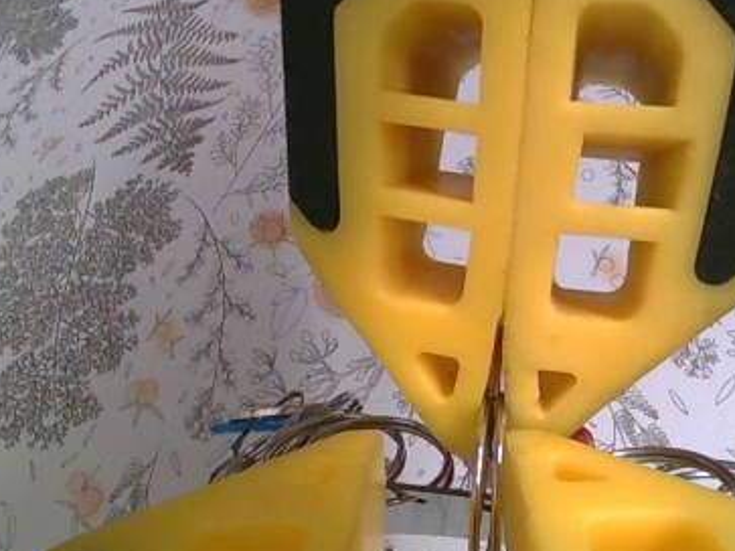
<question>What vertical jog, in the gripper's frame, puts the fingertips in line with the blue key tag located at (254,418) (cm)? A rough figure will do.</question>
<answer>down 15 cm</answer>
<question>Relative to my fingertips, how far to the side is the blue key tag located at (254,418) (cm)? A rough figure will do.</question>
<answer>left 7 cm</answer>
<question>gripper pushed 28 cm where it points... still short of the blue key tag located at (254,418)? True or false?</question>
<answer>false</answer>
